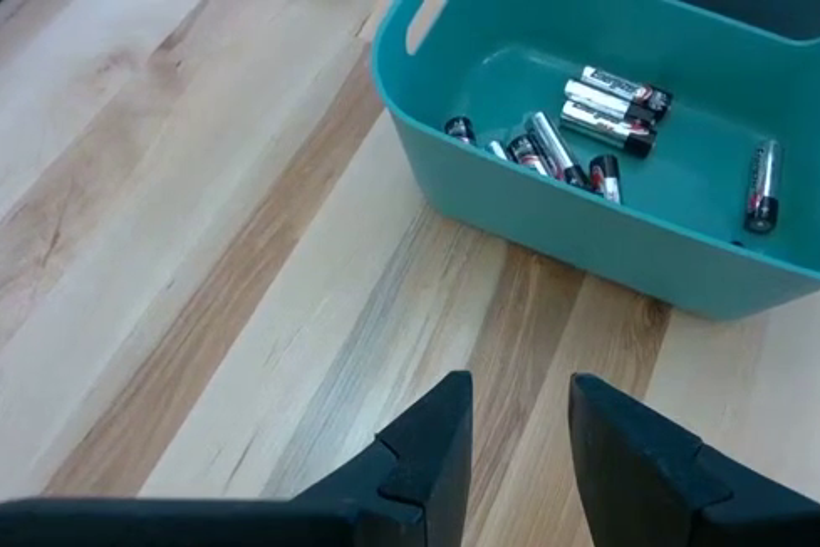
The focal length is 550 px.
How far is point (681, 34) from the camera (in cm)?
26.5
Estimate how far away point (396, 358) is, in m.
0.24
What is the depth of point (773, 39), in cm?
25.0
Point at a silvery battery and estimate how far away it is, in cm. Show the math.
Location: (643, 94)
Edges: (588, 66), (667, 110)
Size in pixels = √((667 - 588)² + (110 - 66)²) = 90 px
True size ≈ 5.0 cm
Distance from the camera = focal length × true size / size in pixels = 550 × 5.0 / 90 = 30.6 cm
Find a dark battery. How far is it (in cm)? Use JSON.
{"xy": [606, 165], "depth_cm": 26.2}
